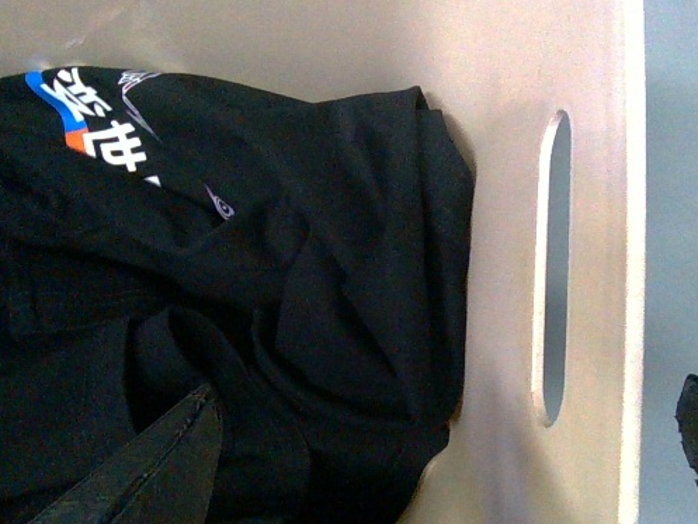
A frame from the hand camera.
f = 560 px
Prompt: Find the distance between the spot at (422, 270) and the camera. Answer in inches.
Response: Its depth is about 9.6 in.

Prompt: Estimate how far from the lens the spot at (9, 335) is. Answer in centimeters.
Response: It's 29.1 cm away.

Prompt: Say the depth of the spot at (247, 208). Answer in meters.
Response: It's 0.287 m away.

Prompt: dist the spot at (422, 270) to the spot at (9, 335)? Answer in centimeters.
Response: I'd say 21.1 cm.

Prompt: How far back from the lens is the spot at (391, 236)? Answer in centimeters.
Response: The spot at (391, 236) sits about 24.7 cm away.

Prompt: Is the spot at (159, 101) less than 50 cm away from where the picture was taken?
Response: Yes

